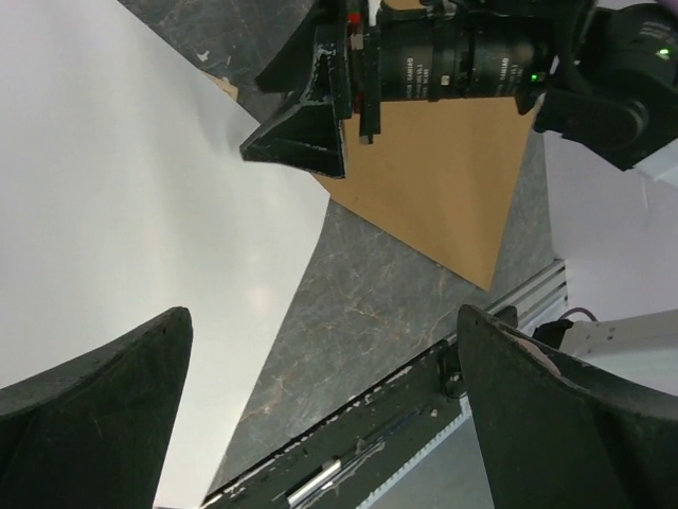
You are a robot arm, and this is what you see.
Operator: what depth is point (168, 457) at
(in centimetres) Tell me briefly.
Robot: Close to 35.4 cm.
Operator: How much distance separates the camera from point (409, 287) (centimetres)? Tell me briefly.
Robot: Maybe 54.8 cm.
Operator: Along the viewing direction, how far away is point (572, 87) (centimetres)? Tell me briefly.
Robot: 25.5 cm or so.
